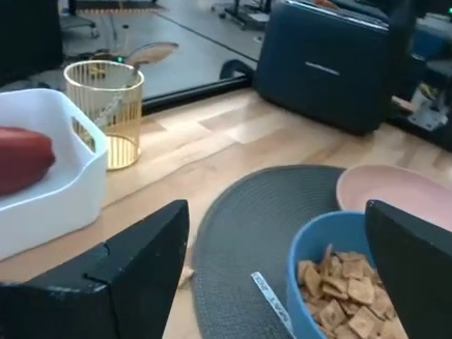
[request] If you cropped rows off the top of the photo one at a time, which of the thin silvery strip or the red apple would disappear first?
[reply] the red apple
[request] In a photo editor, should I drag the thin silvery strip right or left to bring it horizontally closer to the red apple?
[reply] left
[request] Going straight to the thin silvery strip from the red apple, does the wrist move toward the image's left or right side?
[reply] right
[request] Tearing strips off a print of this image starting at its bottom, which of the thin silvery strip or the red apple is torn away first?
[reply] the thin silvery strip
